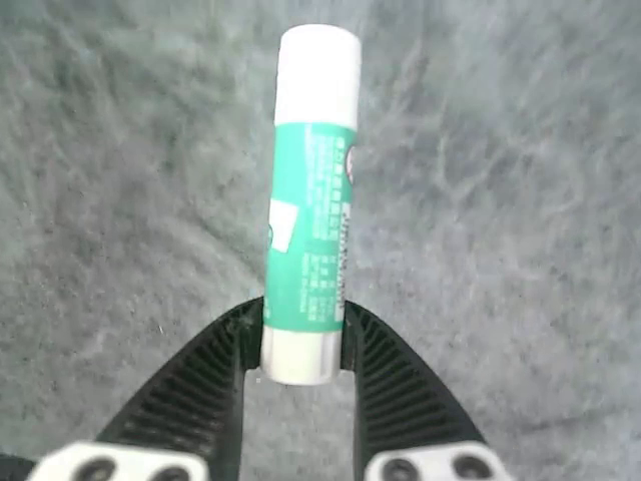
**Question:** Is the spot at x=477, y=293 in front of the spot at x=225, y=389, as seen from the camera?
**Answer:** No

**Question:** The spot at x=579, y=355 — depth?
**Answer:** ~8.6 inches

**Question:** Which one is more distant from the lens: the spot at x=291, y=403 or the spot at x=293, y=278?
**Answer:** The spot at x=291, y=403

